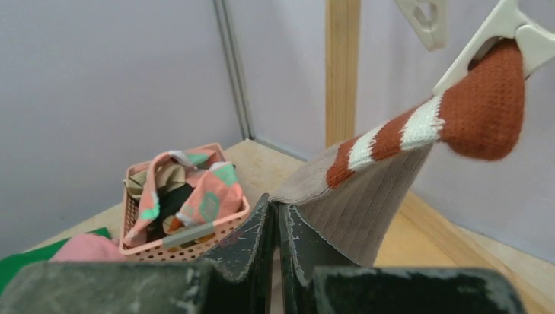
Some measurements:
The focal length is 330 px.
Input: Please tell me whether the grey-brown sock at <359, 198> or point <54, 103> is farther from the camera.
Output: point <54, 103>
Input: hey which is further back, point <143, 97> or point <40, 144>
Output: point <143, 97>
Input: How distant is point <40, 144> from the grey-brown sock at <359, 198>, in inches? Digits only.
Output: 29.7
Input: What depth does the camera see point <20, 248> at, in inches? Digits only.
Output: 28.1
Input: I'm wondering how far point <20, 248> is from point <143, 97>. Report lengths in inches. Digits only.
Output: 16.3
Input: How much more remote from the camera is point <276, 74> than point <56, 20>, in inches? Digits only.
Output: 6.4
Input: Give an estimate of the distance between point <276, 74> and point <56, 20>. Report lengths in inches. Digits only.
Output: 18.0
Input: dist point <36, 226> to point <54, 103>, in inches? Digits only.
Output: 10.7
